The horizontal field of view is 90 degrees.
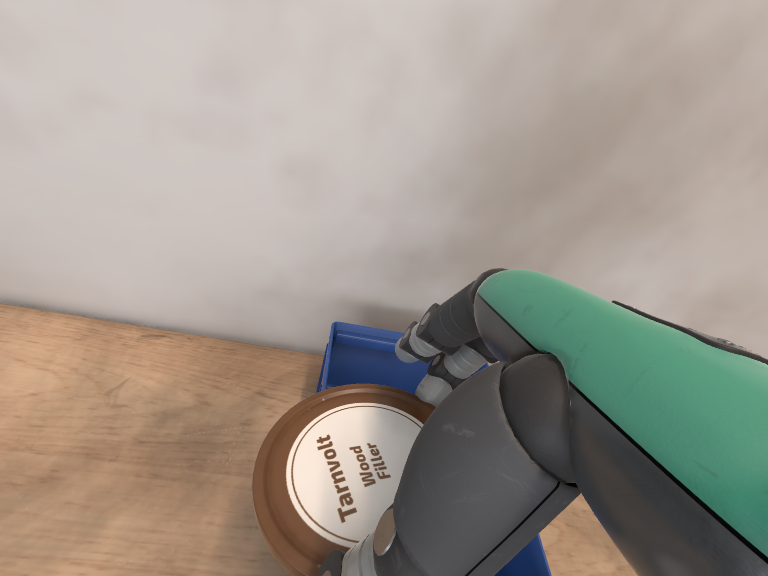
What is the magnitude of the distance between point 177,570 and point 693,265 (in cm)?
50.0

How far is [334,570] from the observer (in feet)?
0.430

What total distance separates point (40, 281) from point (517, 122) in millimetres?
462

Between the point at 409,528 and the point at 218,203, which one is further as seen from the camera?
the point at 218,203

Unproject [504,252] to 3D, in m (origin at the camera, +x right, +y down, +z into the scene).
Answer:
(0.113, -0.033, 0.363)

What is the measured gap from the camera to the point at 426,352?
221mm

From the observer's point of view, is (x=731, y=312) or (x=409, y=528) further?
(x=731, y=312)

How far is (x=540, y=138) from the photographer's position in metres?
0.300

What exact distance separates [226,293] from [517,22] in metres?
0.334

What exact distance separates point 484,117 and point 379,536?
0.918 feet

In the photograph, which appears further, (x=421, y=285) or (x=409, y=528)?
(x=421, y=285)

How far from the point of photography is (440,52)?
26.5 centimetres

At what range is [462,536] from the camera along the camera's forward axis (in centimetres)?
9.2

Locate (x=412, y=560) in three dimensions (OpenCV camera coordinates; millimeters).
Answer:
(7, 70, 99)

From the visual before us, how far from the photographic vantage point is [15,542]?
0.249 meters

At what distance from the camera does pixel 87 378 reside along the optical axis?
34.8 centimetres

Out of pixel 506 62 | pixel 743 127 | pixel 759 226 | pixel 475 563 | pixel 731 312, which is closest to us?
pixel 475 563

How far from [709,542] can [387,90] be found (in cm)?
29.0

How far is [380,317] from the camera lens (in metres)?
0.410

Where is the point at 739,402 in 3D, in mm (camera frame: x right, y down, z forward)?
(57, 18, 61)

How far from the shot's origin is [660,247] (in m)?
0.361

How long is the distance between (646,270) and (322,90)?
1.118ft

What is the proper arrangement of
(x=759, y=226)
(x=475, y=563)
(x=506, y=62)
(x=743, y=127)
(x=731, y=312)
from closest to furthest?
(x=475, y=563) → (x=506, y=62) → (x=743, y=127) → (x=759, y=226) → (x=731, y=312)
